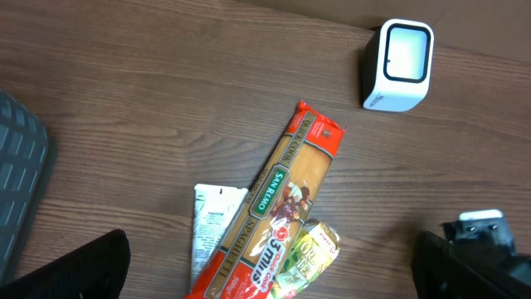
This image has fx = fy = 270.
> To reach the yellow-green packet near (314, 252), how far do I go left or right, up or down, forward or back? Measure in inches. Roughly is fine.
right: 2, down: 8, forward: 7
